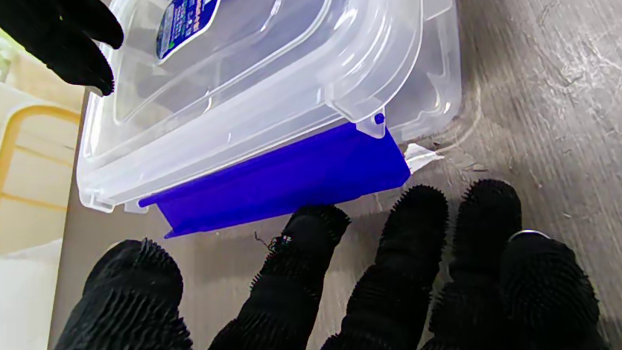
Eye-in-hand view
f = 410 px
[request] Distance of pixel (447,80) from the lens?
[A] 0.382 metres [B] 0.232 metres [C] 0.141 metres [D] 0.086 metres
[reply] C
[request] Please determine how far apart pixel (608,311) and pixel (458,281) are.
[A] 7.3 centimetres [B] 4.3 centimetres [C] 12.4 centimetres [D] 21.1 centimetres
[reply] B
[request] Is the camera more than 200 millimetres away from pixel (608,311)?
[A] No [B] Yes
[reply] A
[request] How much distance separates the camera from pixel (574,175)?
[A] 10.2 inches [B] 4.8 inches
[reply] B
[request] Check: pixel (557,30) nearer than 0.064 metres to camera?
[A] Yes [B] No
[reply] B
